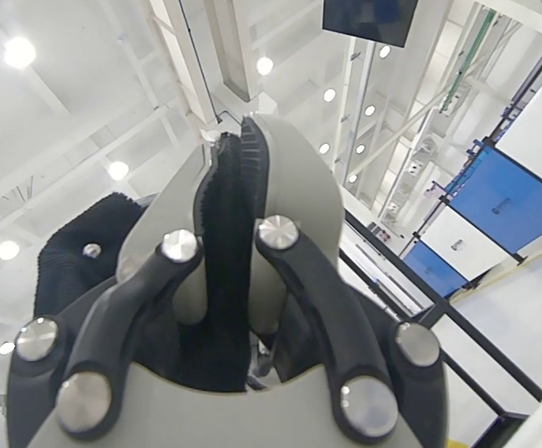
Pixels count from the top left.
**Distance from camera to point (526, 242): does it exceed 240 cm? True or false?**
True.

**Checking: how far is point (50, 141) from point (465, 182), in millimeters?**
~5016 mm.

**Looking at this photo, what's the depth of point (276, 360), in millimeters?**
~102 mm.

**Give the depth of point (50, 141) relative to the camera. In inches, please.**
~167.5 in.

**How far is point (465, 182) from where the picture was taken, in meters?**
~4.624 m.

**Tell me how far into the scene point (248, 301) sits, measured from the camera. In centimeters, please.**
~10.7 cm.

